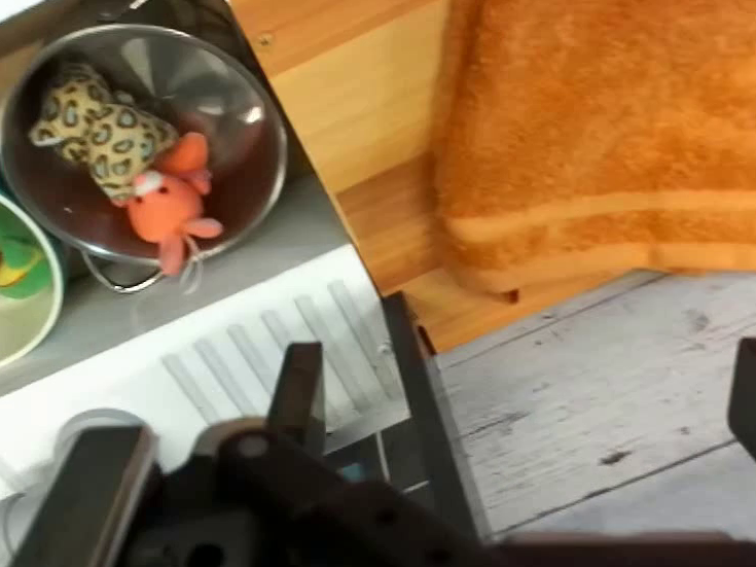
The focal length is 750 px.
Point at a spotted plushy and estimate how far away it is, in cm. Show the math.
Position in the image: (107, 131)
Opposite edges: (76, 165), (129, 94)
Apparent span = sqrt((129 - 76)^2 + (165 - 94)^2) = 89 px
Actual span ≈ 4.5 cm
Depth = focal length * actual span / apparent span = 750 * 4.5 / 89 = 37.9 cm
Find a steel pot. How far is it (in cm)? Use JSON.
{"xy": [230, 120], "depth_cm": 40.2}
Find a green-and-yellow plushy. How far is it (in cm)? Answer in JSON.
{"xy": [12, 244], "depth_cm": 38.7}
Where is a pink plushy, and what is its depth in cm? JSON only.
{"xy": [165, 210], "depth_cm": 38.4}
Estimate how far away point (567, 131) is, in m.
0.315
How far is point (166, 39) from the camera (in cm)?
37.6
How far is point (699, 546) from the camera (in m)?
0.091
